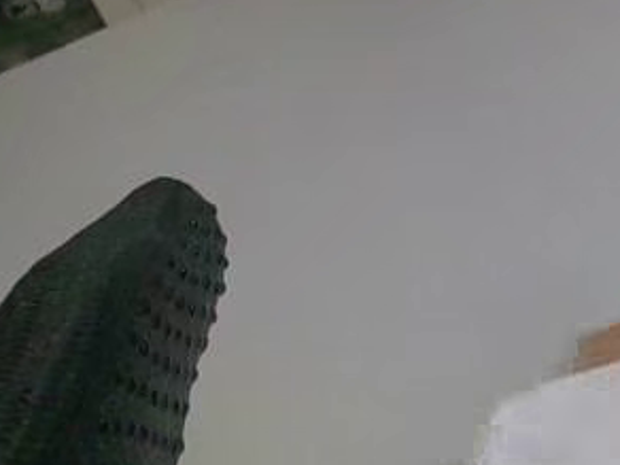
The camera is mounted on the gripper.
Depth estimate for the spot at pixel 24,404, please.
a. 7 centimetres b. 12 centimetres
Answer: a
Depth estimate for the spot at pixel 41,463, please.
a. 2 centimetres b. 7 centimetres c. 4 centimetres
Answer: b
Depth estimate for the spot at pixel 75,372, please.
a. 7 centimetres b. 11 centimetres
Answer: a
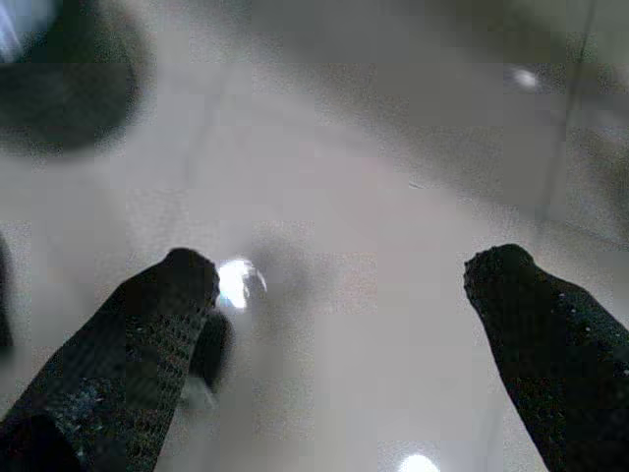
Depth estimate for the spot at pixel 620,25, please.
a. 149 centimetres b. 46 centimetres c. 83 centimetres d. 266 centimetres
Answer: c
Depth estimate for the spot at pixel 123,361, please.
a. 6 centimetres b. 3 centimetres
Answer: a
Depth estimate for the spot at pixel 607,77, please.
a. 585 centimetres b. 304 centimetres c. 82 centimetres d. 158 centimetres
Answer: c
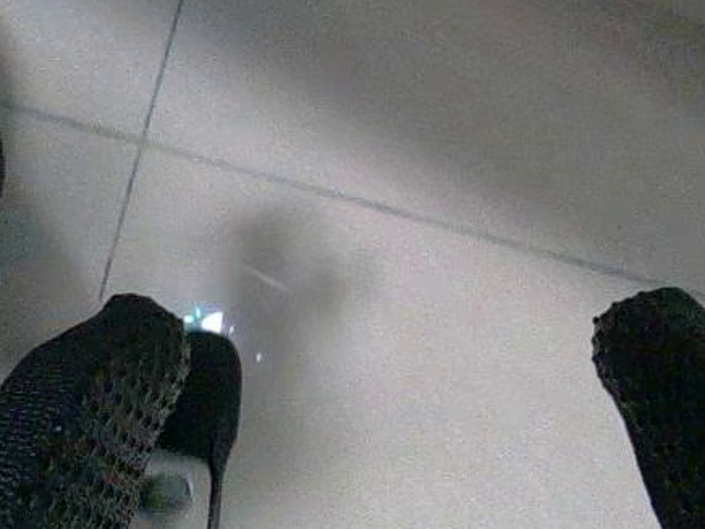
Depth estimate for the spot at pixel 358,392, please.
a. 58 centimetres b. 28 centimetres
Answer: a
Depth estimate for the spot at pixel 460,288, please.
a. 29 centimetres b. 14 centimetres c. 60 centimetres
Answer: c
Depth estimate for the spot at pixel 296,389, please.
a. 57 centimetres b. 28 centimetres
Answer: a
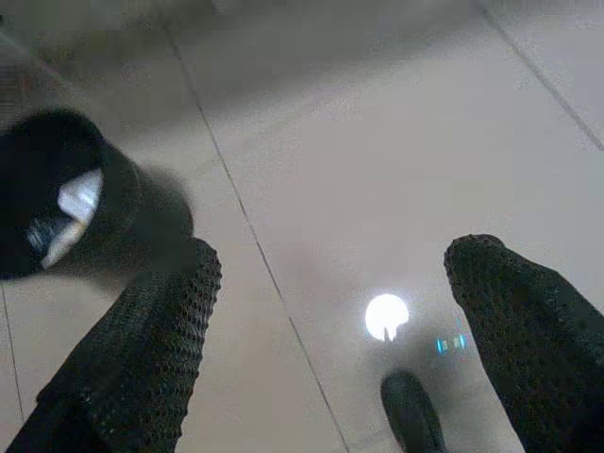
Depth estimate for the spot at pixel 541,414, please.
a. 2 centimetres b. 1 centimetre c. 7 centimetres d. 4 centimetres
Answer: c
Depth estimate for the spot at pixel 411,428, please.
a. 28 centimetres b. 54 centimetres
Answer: b
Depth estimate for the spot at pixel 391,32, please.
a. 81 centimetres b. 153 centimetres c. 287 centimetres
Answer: a
